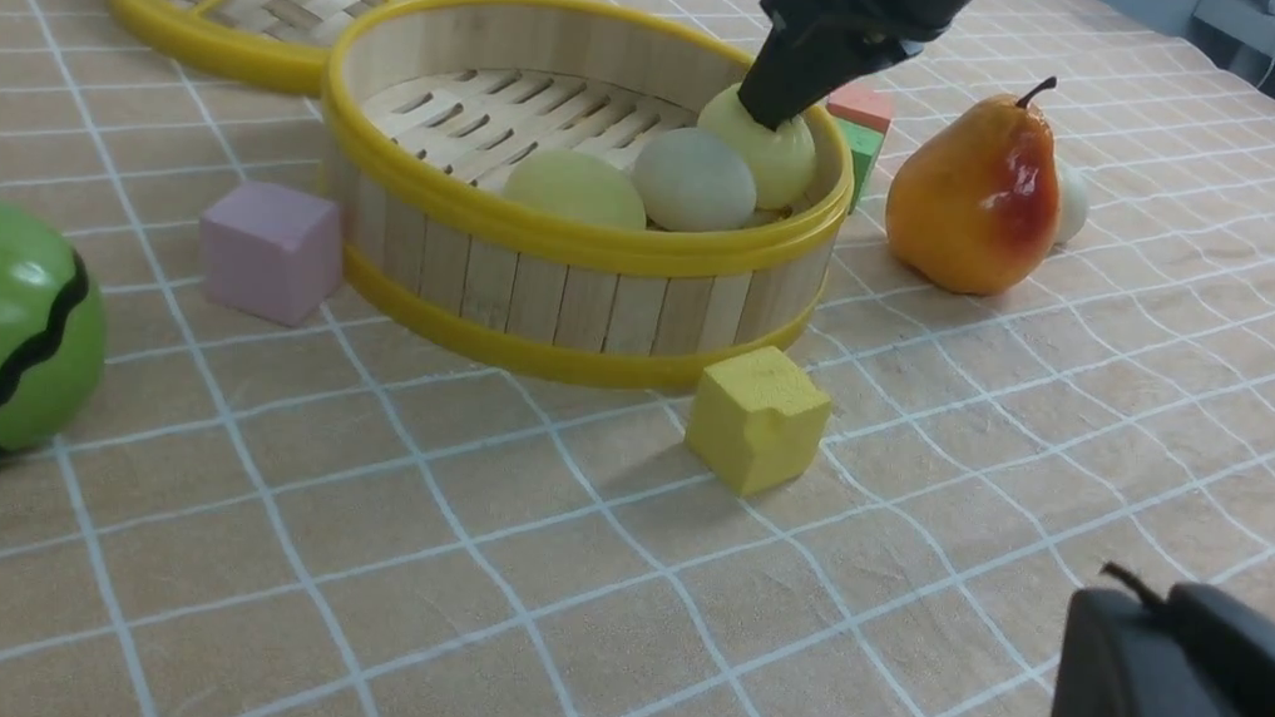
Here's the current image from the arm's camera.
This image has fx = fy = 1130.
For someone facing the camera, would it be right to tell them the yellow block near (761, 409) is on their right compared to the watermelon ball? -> no
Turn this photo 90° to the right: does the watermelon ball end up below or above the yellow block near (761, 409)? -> above
